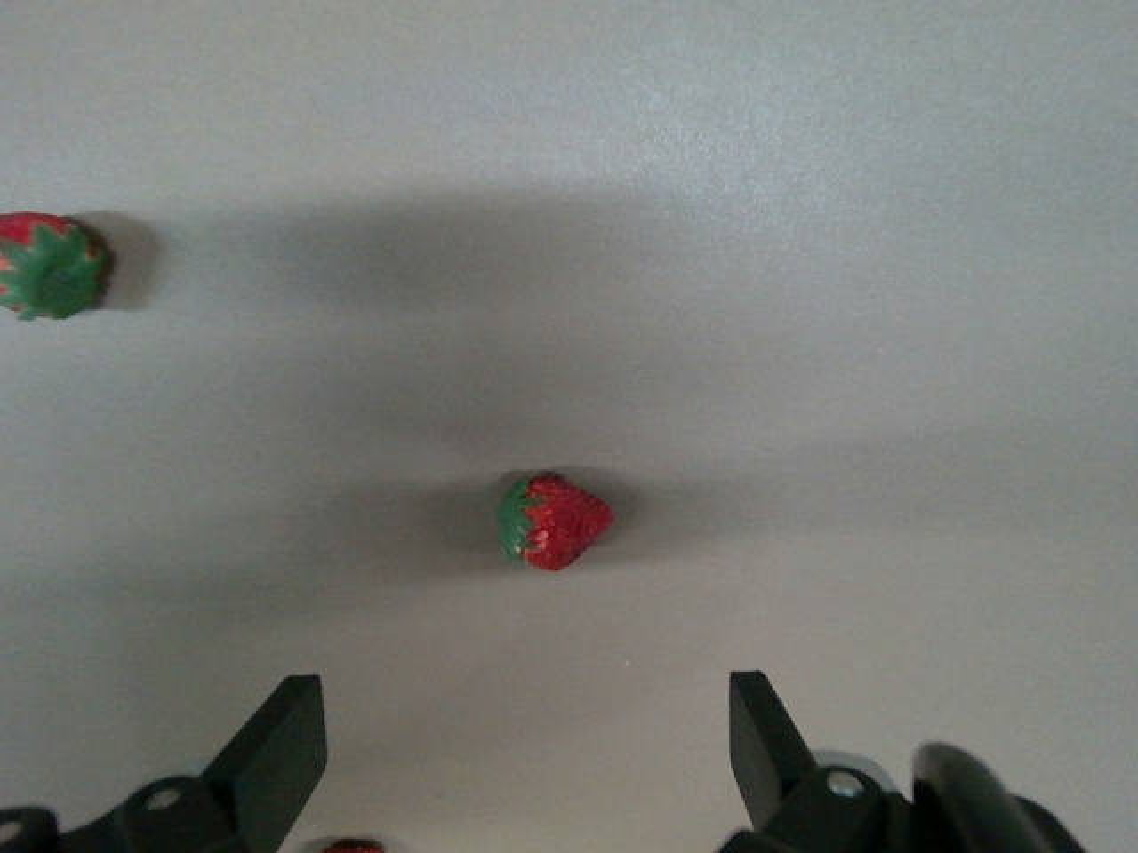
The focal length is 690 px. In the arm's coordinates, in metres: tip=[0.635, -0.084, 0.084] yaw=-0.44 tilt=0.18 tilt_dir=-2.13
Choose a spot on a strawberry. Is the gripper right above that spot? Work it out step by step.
Strawberry: pixel (552, 519)
Spot straight below the gripper: (542, 552)
Offset right in the image: about 0.004 m
Offset up in the image: about 0.011 m
Image right, in the arm's axes = (cos(yaw), sin(yaw)) = (cos(-0.44), sin(-0.44)) = (0.905, -0.426)
Image up, in the arm's axes = (-sin(yaw), cos(yaw)) = (0.426, 0.905)
Move = offset right * image right + offset up * image up = 0.004 * (0.905, -0.426) + 0.011 * (0.426, 0.905) = (0.008, 0.008) m
Target = tip + move = (0.635, -0.084) + (0.008, 0.008) = (0.643, -0.076) m
Distance to move = sqrt(0.008^2 + 0.008^2) = 0.011 m
Lined up (within 0.02 m)? 0.011 < 0.02, so yes
